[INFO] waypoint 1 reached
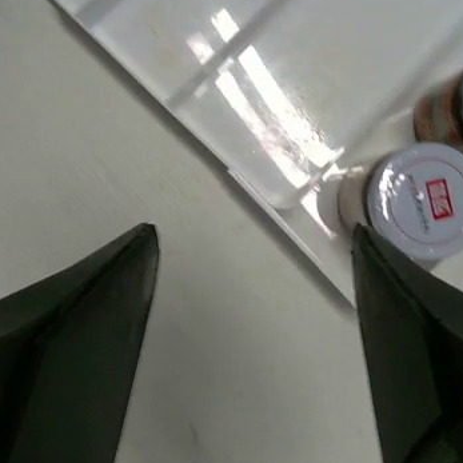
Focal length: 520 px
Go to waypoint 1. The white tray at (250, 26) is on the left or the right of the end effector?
left
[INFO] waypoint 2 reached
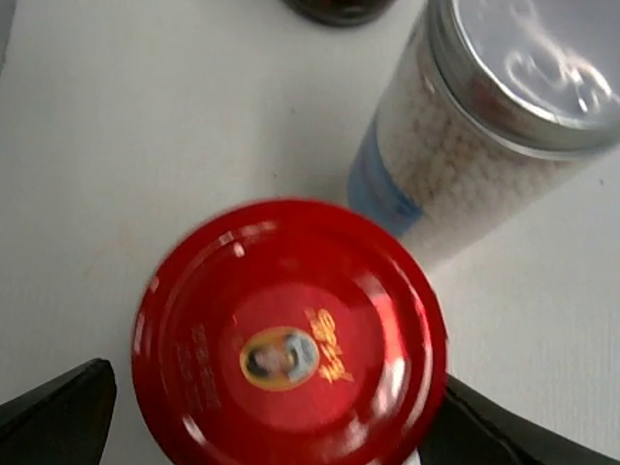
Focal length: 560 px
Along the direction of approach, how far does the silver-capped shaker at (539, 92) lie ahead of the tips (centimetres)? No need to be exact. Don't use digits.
two centimetres
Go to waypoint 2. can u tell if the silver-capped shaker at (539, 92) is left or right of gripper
right
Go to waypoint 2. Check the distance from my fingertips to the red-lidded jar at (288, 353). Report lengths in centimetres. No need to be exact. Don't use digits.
four centimetres
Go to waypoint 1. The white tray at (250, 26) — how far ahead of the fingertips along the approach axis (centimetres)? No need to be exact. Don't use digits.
twenty-three centimetres
